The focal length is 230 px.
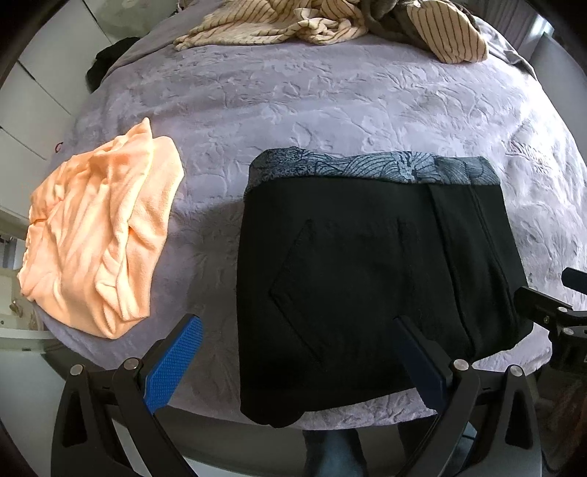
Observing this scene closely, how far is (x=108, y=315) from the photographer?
18.6cm

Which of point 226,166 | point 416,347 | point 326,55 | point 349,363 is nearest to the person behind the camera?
point 416,347

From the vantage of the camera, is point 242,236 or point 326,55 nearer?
point 242,236

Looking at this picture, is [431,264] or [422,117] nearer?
[431,264]

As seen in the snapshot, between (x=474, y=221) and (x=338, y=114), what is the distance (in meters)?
0.205

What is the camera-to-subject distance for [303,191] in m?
0.156

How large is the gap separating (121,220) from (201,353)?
184mm

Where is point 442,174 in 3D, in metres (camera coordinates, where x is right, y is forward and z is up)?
(0.135, 0.168, 0.069)

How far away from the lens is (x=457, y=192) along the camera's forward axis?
0.165 m

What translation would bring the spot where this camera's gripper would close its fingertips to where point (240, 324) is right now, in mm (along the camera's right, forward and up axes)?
(-36, 9, -14)

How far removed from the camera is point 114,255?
0.682 ft

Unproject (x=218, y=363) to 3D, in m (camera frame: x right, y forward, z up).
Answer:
(-0.074, 0.190, -0.109)

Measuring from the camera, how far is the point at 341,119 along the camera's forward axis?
24.8cm

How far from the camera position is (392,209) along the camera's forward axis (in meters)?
0.165

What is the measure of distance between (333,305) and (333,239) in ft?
0.145

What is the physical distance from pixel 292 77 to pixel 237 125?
4.79 inches

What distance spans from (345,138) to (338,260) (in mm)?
167

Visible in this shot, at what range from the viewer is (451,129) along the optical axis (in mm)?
240

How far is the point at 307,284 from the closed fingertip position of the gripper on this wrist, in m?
0.019

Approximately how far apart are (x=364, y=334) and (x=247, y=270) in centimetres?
8.8

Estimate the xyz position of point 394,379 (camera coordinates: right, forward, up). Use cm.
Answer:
(6.7, 12.3, -8.7)

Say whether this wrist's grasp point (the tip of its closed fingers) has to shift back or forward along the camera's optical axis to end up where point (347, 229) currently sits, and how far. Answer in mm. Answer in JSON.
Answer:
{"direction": "forward", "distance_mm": 25}

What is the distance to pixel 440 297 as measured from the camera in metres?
0.146

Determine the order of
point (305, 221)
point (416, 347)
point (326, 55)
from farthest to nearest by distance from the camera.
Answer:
point (326, 55) > point (305, 221) > point (416, 347)

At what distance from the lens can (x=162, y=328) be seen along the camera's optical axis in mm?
199

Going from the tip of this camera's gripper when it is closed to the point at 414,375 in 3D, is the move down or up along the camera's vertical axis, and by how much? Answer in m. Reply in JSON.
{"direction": "down", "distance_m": 0.019}

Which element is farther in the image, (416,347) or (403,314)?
(403,314)
